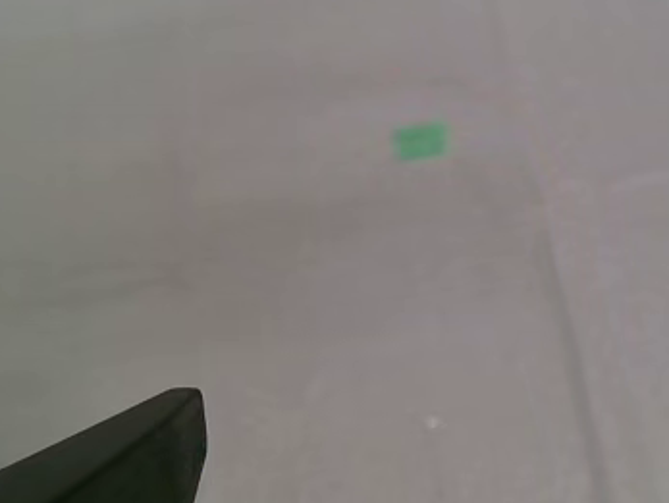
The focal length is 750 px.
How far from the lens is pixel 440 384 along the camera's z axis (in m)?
0.348

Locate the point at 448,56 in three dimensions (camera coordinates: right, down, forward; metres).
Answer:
(0.064, -0.109, 0.420)

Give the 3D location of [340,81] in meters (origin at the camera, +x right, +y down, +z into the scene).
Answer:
(0.004, -0.094, 0.424)

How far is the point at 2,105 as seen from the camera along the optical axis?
0.452 m

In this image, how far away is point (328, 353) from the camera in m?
0.362

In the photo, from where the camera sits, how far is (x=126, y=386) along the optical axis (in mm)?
372

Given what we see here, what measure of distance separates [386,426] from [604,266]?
0.133 metres

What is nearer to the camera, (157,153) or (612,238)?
(612,238)

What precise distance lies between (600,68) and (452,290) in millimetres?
154

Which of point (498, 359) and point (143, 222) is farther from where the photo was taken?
point (143, 222)

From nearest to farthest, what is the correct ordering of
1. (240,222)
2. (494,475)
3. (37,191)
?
1. (494,475)
2. (240,222)
3. (37,191)

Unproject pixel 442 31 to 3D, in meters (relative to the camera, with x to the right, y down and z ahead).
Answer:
(0.062, -0.125, 0.427)

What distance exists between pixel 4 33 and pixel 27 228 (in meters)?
0.135

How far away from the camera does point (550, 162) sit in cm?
38.5

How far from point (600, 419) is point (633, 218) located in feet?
0.344

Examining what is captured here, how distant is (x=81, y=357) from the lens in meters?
0.381

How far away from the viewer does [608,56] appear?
15.94 inches

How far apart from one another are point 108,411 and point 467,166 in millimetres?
217

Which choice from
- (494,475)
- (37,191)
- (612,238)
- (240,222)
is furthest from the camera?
(37,191)

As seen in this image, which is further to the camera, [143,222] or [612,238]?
[143,222]

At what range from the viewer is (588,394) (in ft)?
1.100

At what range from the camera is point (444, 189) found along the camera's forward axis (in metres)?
0.388
